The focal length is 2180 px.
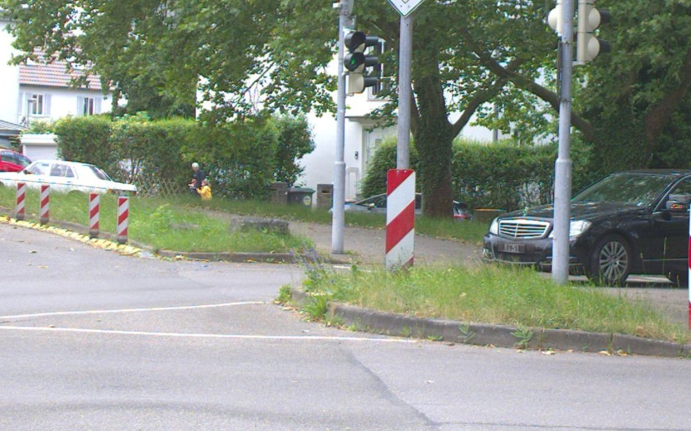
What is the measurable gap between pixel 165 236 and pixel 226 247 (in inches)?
66.4

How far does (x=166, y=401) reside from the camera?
12.7m

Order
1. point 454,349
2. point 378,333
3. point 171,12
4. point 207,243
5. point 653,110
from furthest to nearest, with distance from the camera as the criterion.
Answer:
point 171,12
point 653,110
point 207,243
point 378,333
point 454,349

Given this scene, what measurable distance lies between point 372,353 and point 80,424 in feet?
14.0

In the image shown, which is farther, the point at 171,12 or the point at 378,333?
the point at 171,12

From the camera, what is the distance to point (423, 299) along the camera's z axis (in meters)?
17.1

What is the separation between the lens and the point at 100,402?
1248cm

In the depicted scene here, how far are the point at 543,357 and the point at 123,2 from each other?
29.7 m

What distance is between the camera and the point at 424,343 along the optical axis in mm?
16359

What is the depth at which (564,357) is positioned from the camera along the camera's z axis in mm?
15697

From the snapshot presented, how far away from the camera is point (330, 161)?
71.0 metres

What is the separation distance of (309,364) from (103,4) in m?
33.7

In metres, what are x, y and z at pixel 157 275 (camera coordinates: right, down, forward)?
(-2.10, 0.66, 24.39)

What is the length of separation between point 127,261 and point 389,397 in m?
14.1

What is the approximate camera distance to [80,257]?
27929mm

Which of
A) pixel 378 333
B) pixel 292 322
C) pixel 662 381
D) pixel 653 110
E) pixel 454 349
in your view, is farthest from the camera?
pixel 653 110

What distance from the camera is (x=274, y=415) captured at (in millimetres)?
11822

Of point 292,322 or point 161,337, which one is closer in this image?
point 161,337

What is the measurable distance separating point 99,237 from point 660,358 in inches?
687

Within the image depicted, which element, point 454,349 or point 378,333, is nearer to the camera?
point 454,349

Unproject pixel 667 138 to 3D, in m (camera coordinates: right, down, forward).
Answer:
(5.79, -1.37, 39.13)

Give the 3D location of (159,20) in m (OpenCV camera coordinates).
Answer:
(-4.32, -4.50, 50.38)

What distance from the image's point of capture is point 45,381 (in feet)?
45.0
